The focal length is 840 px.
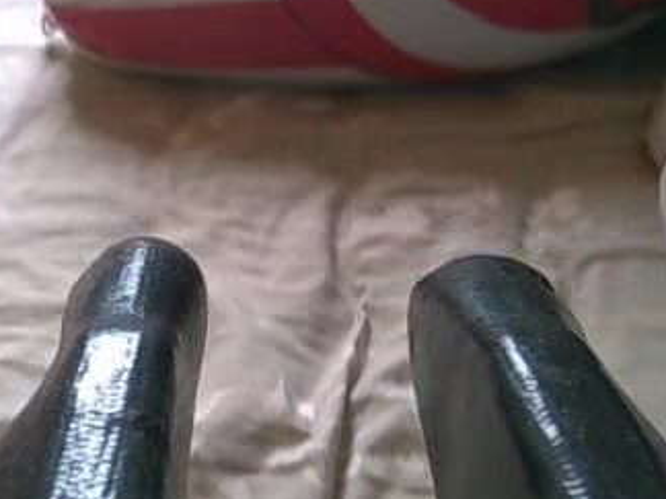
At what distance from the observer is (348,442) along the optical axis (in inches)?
18.45

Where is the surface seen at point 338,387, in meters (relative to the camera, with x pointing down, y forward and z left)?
(0.083, 0.501, -0.003)

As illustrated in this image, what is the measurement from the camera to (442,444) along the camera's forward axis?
3.79 inches

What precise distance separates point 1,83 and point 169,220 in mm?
317

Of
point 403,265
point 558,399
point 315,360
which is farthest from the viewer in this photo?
point 403,265

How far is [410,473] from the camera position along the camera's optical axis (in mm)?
455

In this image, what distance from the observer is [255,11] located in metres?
0.707

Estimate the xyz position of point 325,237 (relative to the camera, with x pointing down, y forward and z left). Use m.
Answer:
(-0.009, 0.620, 0.006)

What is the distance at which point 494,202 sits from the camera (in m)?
0.651

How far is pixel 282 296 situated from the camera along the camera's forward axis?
1.852 ft

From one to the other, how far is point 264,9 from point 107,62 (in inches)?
7.40

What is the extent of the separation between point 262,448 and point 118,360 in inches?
15.91

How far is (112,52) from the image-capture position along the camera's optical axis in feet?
2.543

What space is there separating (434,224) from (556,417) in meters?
0.565

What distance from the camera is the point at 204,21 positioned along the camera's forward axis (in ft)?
2.370

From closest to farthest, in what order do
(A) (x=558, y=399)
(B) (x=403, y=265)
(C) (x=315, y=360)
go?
(A) (x=558, y=399) < (C) (x=315, y=360) < (B) (x=403, y=265)

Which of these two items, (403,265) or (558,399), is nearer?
(558,399)

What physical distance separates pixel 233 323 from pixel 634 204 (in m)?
0.316

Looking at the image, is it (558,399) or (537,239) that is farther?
(537,239)

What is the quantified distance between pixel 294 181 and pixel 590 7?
0.284 metres

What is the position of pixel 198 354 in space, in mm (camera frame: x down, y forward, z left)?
(12, 91, 15)

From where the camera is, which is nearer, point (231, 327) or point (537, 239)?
point (231, 327)

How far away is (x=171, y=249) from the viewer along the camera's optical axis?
0.094m
